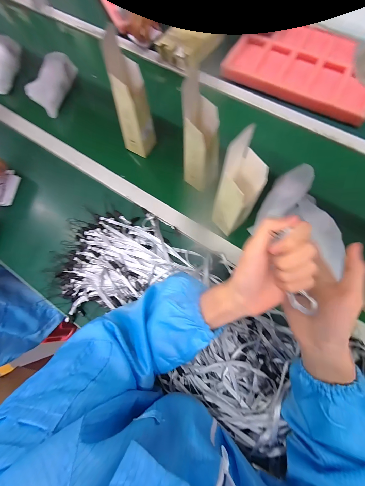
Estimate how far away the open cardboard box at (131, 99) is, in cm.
44.5
